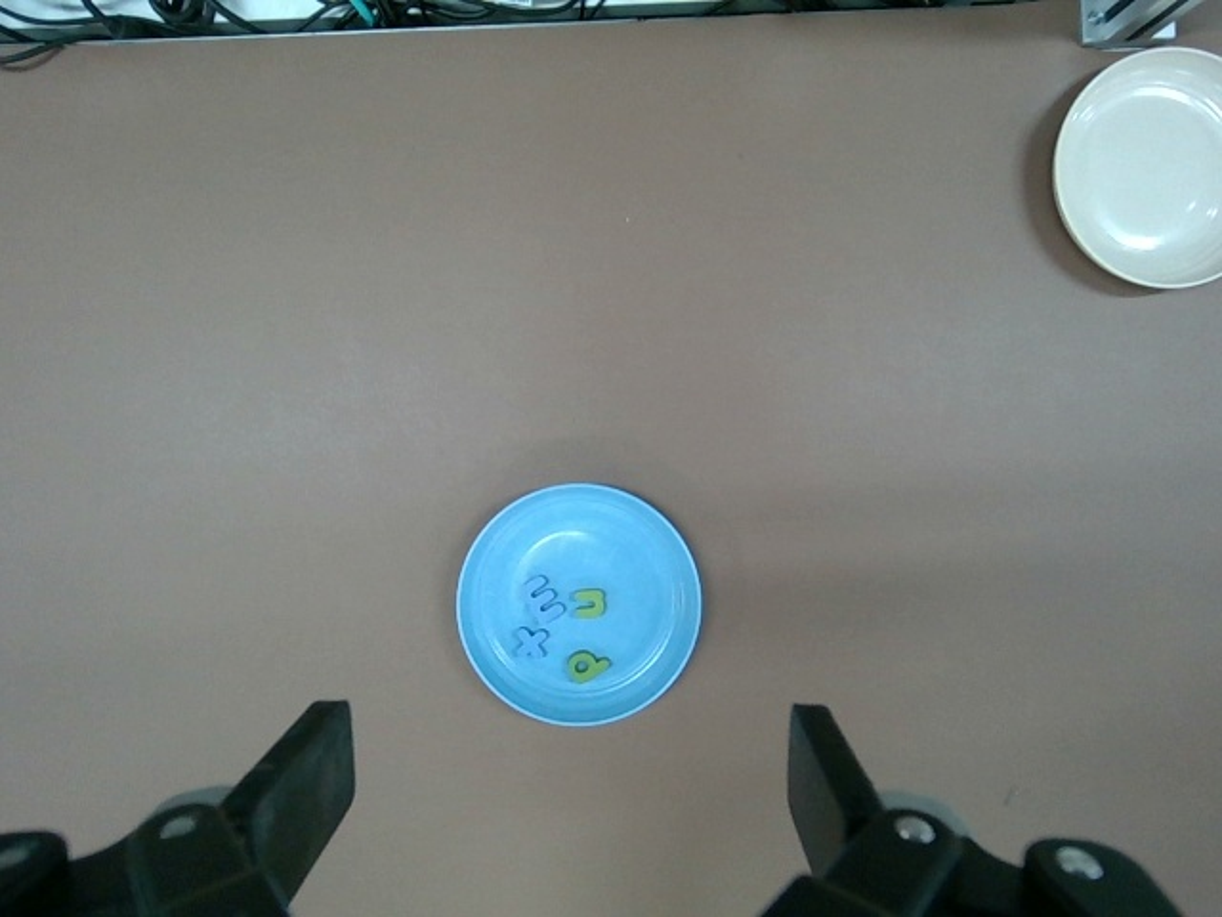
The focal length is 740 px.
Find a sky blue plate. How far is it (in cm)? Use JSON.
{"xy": [640, 554], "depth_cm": 62.5}
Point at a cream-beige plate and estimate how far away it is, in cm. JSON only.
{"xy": [1146, 172], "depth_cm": 63.6}
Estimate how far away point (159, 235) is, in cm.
61.3
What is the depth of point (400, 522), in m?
0.623
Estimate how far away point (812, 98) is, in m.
0.631
